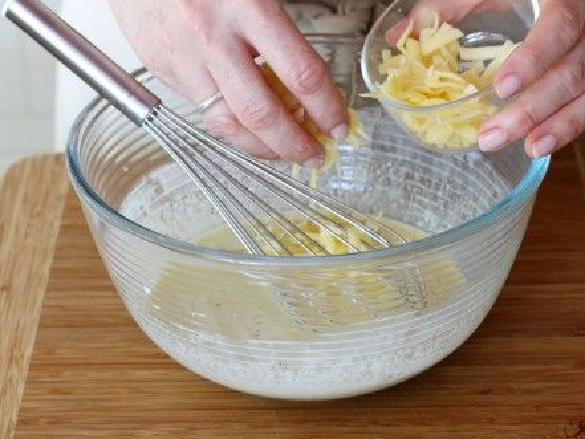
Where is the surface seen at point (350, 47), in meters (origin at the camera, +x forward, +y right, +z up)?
(1.09, 0.05, 0.14)

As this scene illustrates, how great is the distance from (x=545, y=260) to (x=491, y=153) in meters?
0.12

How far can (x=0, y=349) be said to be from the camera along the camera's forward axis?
3.34ft

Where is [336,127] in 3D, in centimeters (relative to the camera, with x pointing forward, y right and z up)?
(93, 3, 6)

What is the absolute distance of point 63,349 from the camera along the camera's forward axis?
39.9 inches

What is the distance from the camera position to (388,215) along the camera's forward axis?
111cm

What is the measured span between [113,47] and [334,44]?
313 mm

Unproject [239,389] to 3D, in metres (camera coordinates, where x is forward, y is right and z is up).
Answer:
(0.93, -0.04, -0.12)

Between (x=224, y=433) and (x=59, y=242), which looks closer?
(x=224, y=433)

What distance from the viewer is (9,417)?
3.11 ft

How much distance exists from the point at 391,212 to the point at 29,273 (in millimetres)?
304

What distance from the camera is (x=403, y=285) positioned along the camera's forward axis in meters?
0.86

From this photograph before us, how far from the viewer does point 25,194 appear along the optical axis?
120 cm

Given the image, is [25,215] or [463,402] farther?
[25,215]

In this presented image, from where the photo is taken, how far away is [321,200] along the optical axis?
0.94 meters

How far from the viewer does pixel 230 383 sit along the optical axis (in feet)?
3.04

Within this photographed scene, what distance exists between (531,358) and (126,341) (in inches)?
12.1

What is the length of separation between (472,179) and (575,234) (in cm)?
13

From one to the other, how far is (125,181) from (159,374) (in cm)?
17

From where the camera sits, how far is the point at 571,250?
3.66 feet

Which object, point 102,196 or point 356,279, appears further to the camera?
point 102,196
